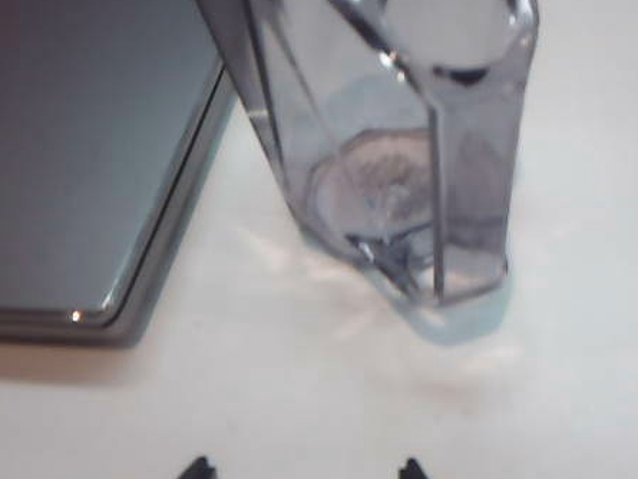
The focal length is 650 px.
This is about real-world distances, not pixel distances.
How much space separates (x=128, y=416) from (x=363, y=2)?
0.407ft

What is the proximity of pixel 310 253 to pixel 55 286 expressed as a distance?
2.78 inches

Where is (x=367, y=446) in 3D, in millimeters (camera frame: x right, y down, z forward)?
(12, 50, 159)

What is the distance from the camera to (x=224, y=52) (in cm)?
14.5

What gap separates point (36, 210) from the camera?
20.4 centimetres

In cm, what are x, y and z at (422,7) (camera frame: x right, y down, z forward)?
(1.7, -3.9, 10.7)

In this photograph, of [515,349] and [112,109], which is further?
[112,109]

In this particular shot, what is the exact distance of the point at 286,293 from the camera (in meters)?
0.192

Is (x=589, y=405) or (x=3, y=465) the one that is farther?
(x=3, y=465)

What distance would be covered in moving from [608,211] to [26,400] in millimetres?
173

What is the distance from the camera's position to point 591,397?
0.155 metres

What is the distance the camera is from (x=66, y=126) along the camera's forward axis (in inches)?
8.91

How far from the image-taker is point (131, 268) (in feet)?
0.603

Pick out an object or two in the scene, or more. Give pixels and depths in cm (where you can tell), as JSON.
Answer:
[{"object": "laptop", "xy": [42, 102], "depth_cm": 23.7}, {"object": "water cup", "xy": [386, 102]}]

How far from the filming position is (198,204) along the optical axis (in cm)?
22.1

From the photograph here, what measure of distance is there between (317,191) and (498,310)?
0.193ft

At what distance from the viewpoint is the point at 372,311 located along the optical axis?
182 millimetres

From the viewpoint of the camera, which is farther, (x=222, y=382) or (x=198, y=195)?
(x=198, y=195)
